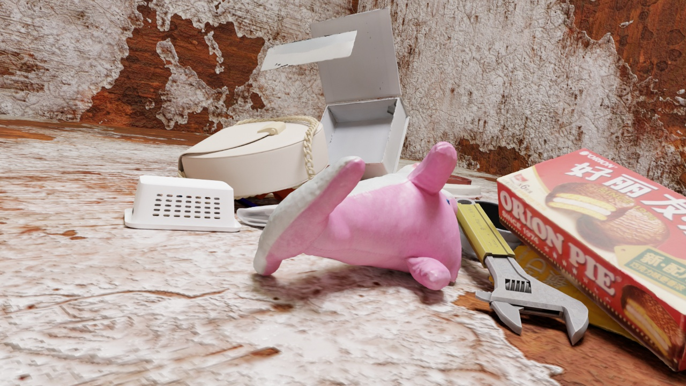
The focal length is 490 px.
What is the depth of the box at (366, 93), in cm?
92.8
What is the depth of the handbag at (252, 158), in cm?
76.7
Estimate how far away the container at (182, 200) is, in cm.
58.8
